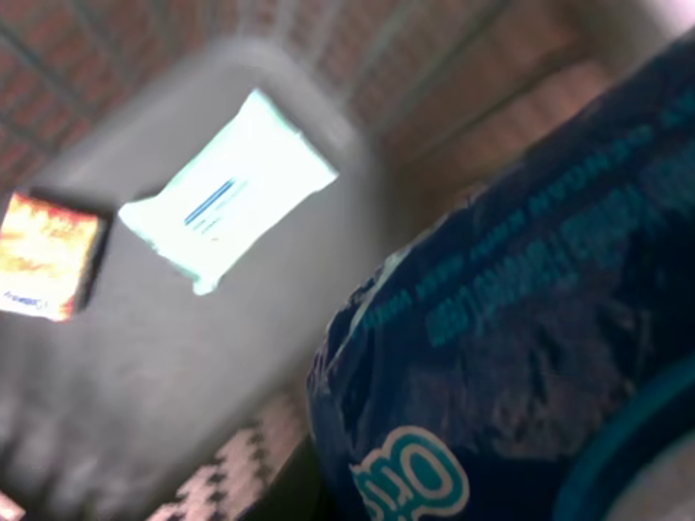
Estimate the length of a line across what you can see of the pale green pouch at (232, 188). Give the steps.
True span ≈ 14.1 cm
Endpoints: (160, 254), (298, 130)
Span in the image = √((298 − 160)² + (254 − 130)²) = 186 px
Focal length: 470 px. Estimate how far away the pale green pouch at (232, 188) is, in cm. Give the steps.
Depth = focal length × true span / span in the image = 470 × 14.1 / 186 = 35.6 cm
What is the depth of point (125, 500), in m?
0.342
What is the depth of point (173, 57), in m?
0.334
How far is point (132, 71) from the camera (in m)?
0.312
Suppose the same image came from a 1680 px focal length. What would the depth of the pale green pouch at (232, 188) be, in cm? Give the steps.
Depth = focal length × true span / span in the image = 1680 × 14.1 / 186 = 127.4 cm
